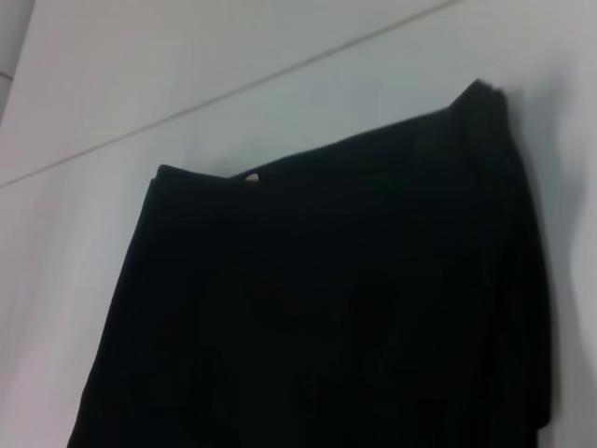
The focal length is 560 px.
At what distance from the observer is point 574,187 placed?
248mm

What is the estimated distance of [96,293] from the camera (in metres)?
0.473

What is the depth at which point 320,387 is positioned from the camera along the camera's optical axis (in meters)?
0.292

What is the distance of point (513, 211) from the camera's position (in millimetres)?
255

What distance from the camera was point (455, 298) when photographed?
0.258m

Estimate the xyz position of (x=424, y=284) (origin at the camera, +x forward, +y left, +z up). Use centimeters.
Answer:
(27.1, -5.8, -2.8)

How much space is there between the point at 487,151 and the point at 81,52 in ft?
1.808

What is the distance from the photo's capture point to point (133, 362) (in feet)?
1.099

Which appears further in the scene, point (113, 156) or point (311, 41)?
point (113, 156)

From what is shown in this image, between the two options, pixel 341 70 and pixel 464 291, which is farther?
pixel 341 70

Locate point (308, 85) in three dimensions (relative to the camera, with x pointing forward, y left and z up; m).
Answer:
(0.385, -0.003, 0.095)

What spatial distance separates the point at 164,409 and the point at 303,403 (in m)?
0.088

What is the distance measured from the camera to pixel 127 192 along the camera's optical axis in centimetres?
49.4

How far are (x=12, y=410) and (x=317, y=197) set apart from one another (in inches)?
14.18

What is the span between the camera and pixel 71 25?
715mm

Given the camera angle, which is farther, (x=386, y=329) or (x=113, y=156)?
(x=113, y=156)

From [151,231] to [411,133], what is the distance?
169mm
